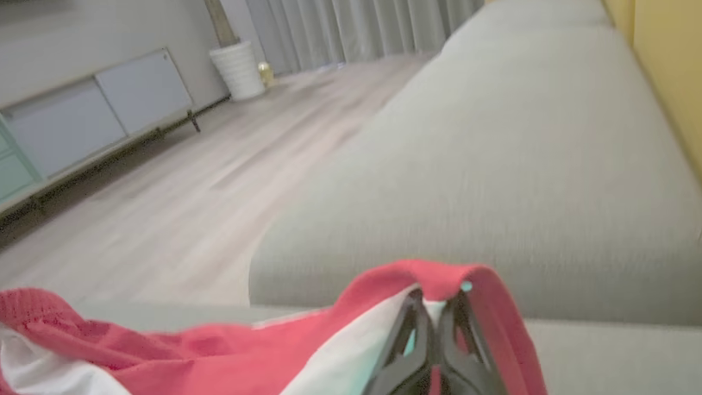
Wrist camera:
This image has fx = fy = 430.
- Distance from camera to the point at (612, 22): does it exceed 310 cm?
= nope
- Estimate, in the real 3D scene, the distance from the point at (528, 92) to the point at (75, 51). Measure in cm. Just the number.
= 277.5
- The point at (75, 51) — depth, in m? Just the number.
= 2.749
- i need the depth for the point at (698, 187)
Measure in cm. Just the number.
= 41.5
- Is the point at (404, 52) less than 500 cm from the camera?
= yep
